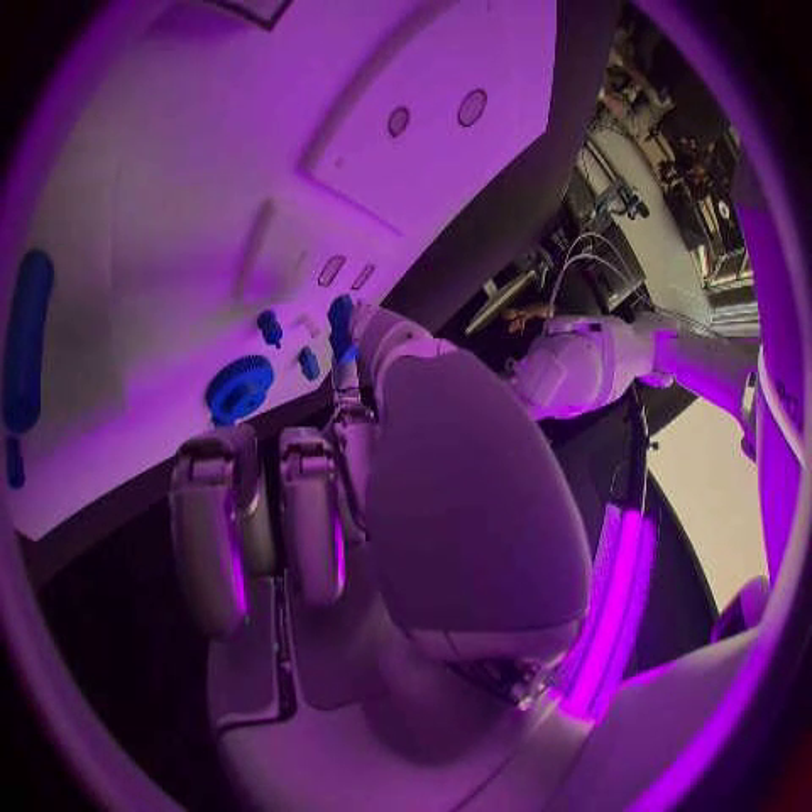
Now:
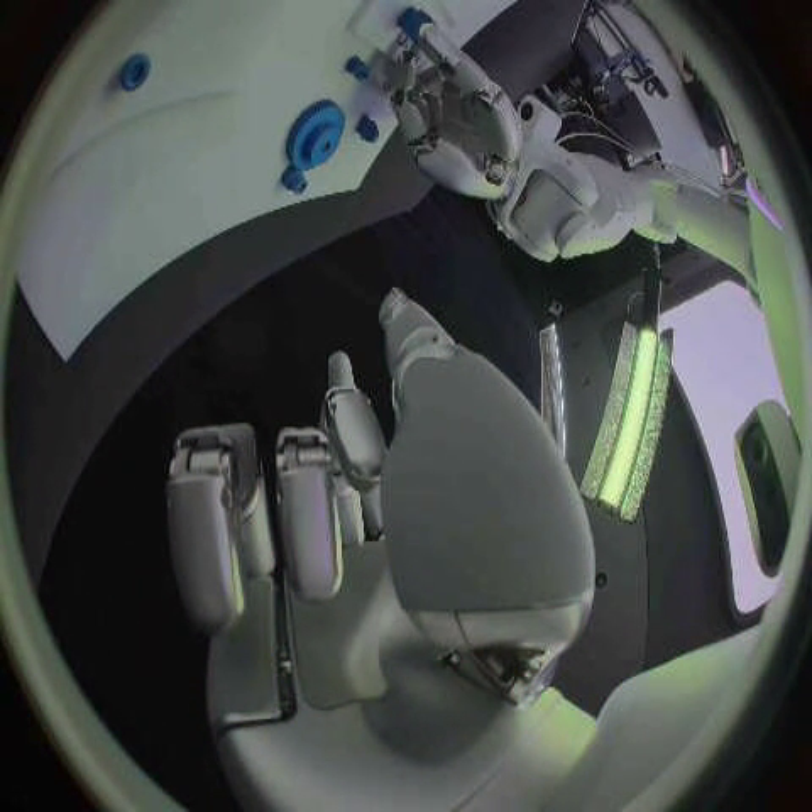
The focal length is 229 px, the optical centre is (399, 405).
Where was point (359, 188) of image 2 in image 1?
[322, 385]
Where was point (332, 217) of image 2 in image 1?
[294, 409]
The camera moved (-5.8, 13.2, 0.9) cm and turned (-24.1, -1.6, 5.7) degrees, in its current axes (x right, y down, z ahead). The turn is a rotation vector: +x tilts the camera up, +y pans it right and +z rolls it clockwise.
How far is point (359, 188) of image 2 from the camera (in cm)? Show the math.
In image 1: (322, 385)
Lens distortion: too large to triangulate
Depth by eye ≈ 31.8 cm
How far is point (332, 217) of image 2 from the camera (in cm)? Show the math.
In image 1: (294, 409)
Lens distortion: too large to triangulate
Depth by eye ≈ 33.7 cm
